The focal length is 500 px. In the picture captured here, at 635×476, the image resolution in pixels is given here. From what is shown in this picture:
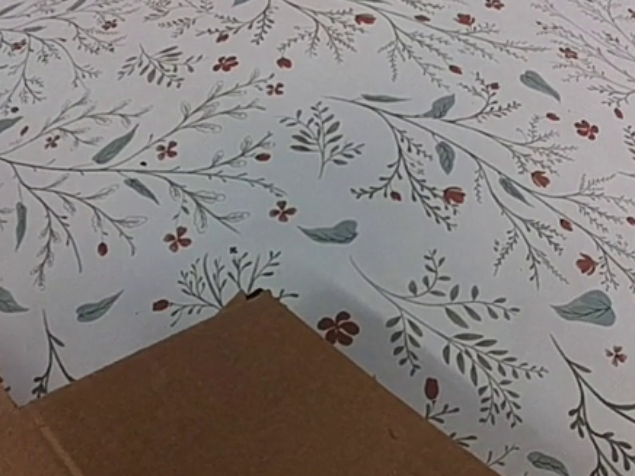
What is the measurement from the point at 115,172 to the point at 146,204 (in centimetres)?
3.5

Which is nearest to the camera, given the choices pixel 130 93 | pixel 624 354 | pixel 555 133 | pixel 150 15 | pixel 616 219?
pixel 624 354

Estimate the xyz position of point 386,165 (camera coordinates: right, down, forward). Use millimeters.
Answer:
(37, -39, 262)

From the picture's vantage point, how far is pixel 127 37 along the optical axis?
344mm

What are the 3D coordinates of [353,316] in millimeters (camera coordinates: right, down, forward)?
(16, 35, 218)

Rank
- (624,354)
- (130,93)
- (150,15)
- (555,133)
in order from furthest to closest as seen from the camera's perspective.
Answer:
(150,15)
(130,93)
(555,133)
(624,354)

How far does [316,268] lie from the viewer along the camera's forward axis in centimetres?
23.2

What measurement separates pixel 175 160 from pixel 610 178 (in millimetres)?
251

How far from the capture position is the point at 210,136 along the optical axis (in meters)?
0.280

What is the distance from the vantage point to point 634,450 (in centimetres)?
17.6

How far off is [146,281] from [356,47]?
0.665 feet

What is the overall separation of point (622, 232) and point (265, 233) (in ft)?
0.625

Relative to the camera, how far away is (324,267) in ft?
0.761

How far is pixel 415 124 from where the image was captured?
0.278 metres

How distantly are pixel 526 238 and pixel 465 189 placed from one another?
0.134 ft

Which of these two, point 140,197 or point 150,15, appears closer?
point 140,197

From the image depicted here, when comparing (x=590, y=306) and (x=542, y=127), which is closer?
(x=590, y=306)

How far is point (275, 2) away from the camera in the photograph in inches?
13.94

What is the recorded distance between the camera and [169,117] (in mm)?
292

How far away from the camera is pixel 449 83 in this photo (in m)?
0.296

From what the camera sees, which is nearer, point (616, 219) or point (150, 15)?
point (616, 219)

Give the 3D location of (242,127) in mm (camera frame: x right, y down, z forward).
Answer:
(-44, -64, 283)

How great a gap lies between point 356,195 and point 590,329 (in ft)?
0.440
